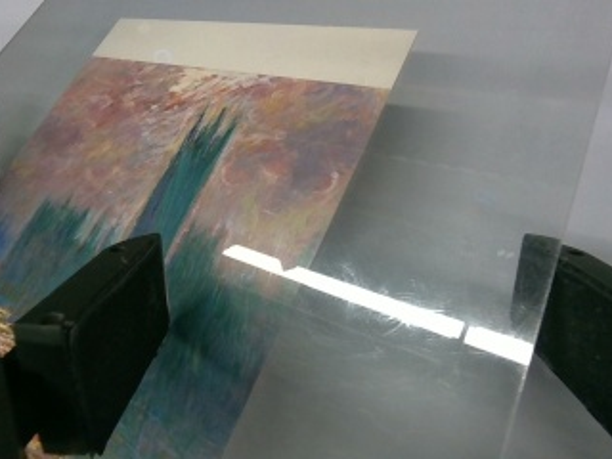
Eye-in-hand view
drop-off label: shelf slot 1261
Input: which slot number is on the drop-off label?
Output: slot 1261
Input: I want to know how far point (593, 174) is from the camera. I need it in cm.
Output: 11.4 cm.
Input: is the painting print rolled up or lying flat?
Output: It's lying flat.
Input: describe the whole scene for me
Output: A wrist camera looks down at a grey surface where a colorful painting print lies next to or under a clear, shiny sheet. Black gripper fingers show at the left and right edges, and a bright strip of light reflects off the clear sheet.
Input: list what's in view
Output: A painted print with a pale border, a clear glossy sheet, two black gripper fingers and a grey surface.
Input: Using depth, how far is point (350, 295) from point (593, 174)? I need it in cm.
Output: 8.2 cm.
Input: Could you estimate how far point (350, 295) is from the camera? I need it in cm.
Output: 8.1 cm.
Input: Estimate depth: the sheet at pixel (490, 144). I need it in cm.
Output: 9.2 cm.
